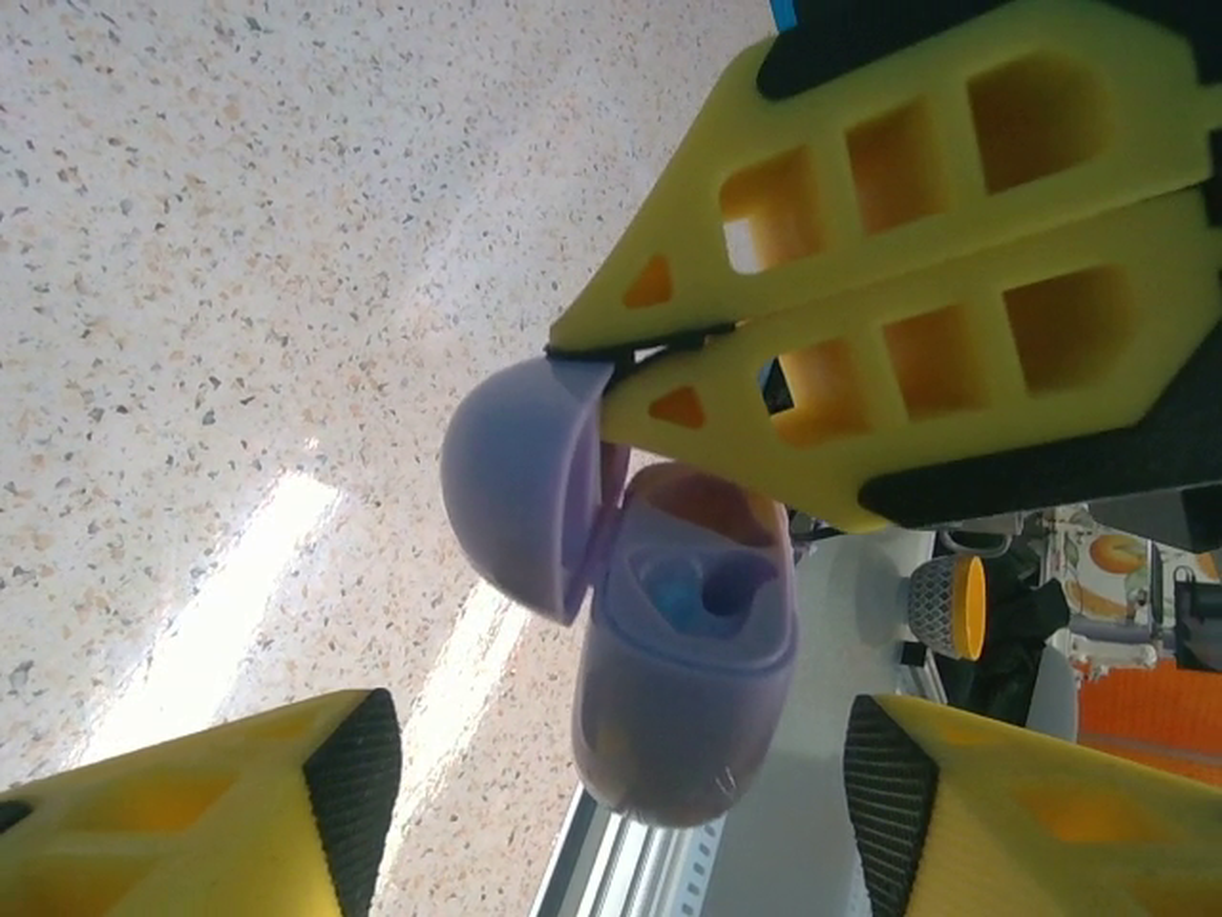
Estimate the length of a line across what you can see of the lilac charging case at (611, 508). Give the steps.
True size ≈ 4.8 cm
Opposite edges: (535, 360), (751, 778)
Size in the image = √((751 - 535)² + (778 - 360)²) = 471 px
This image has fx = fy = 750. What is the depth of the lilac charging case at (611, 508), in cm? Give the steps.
Depth = focal length · true size / size in the image = 750 · 4.8 / 471 = 7.6 cm
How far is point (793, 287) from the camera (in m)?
0.074
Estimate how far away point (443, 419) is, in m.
0.266
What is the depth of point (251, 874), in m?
0.060
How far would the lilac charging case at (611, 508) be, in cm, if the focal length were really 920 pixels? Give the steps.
Depth = focal length · true size / size in the image = 920 · 4.8 / 471 = 9.4 cm
